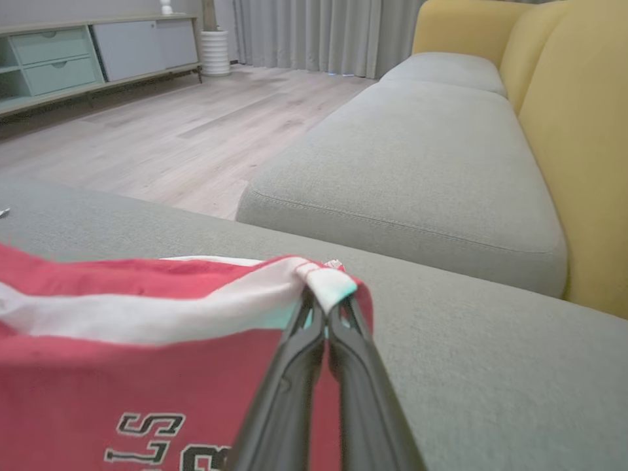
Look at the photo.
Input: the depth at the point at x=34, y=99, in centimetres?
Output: 175.4 cm.
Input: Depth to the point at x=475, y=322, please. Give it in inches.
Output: 11.3 in.
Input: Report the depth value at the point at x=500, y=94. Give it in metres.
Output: 1.298 m.
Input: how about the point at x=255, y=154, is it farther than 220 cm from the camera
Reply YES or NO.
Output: NO.
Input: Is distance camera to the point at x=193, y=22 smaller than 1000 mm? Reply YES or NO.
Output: NO.
